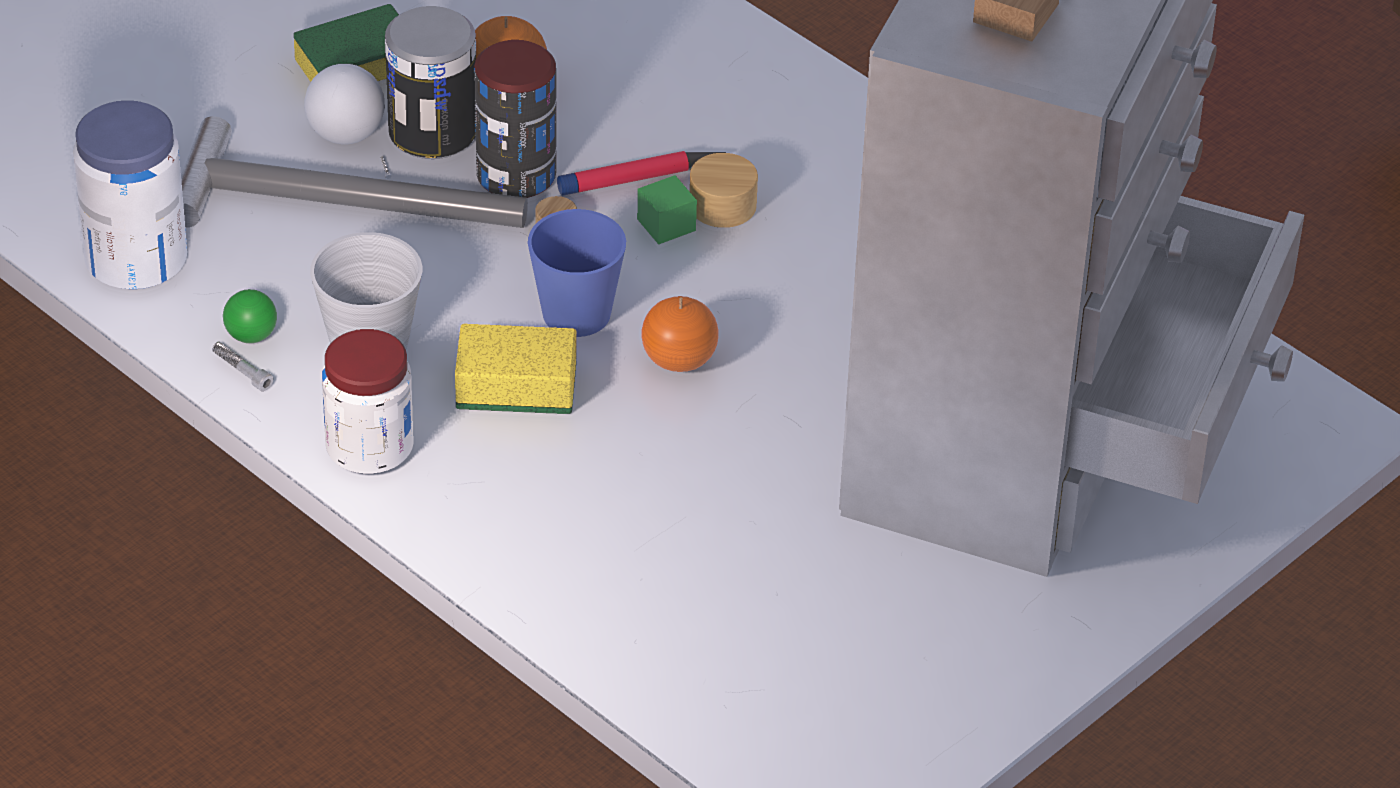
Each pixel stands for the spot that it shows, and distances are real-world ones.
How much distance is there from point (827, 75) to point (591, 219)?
341 mm

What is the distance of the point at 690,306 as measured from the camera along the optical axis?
326.9 cm

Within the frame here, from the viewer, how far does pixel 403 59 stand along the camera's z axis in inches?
133.80

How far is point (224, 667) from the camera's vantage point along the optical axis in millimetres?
4013

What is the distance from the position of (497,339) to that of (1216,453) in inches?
22.63

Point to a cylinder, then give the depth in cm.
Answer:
[724, 189], 340.0 cm

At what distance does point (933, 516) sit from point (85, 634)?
1187 millimetres

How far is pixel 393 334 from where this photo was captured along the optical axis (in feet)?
10.709

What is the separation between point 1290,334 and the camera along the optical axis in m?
4.386

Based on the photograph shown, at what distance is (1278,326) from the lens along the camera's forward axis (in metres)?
4.394

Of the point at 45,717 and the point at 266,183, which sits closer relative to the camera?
the point at 266,183

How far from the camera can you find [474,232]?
3407 mm

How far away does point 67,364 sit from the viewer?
430.8 centimetres

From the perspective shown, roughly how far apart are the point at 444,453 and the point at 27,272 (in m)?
0.397

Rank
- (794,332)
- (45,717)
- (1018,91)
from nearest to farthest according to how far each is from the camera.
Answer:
(1018,91) → (794,332) → (45,717)

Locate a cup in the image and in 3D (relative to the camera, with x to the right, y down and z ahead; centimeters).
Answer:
(367, 284), at (-26.4, -8.7, 331.2)

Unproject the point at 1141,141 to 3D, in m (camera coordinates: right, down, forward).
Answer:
(0.311, -0.178, 2.935)

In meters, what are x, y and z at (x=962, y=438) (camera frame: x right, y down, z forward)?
(0.194, 0.033, 3.081)

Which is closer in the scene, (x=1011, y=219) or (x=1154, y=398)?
(x=1011, y=219)
